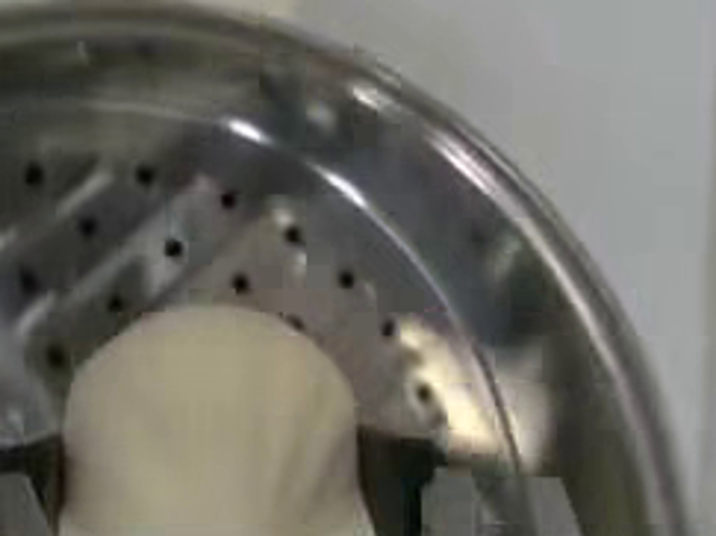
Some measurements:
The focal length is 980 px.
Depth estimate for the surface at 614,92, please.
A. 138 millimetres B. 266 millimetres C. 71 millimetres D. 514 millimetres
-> D
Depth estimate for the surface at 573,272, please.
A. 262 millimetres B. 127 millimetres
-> A
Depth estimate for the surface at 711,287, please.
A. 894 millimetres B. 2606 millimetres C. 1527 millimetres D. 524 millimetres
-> D
